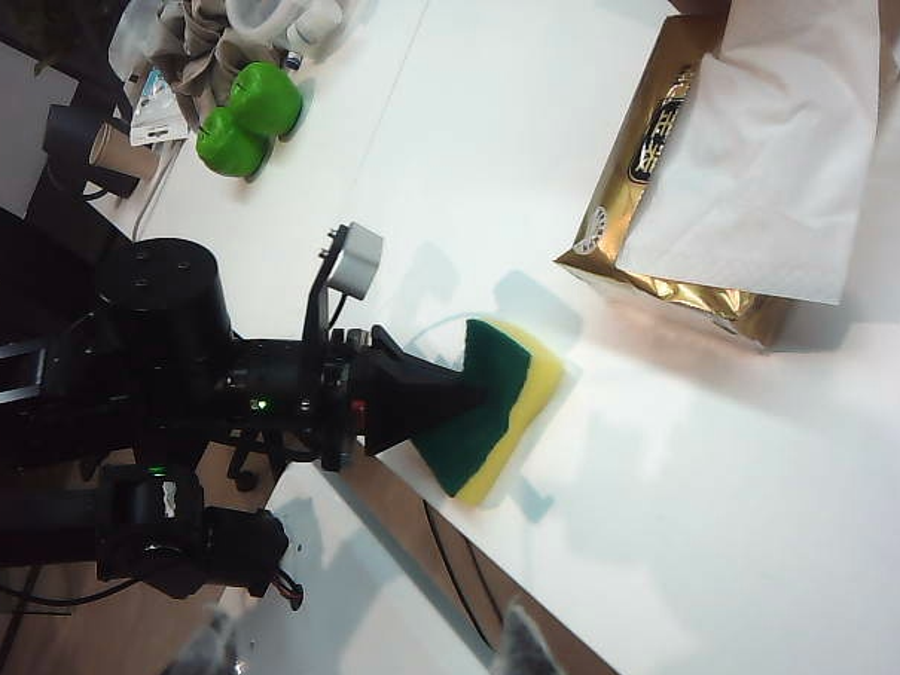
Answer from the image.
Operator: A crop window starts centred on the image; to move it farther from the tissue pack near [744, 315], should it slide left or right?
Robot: left
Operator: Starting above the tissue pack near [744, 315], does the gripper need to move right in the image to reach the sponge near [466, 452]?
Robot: no
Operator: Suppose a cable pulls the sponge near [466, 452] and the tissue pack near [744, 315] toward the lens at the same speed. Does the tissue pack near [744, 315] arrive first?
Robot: yes
